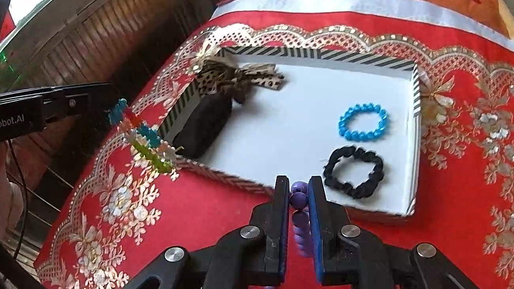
<question>Does the left side of the frame lie nearer to the black scrunchie than the right side does?</question>
<answer>No</answer>
<question>Where should a robot be, left or right of the black scrunchie, to pull it away from the side edge of the picture it's nearest?</question>
<answer>Left</answer>
